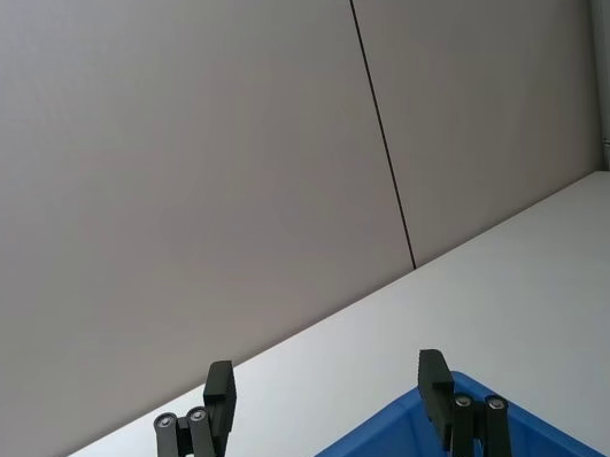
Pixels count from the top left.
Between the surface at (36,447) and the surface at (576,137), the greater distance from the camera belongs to the surface at (576,137).
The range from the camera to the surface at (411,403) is thirteen inches.
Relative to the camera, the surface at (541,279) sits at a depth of twenty-two inches.
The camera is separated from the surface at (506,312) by twenty inches.
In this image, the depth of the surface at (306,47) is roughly twenty-one inches.
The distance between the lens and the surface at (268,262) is twenty-two inches.
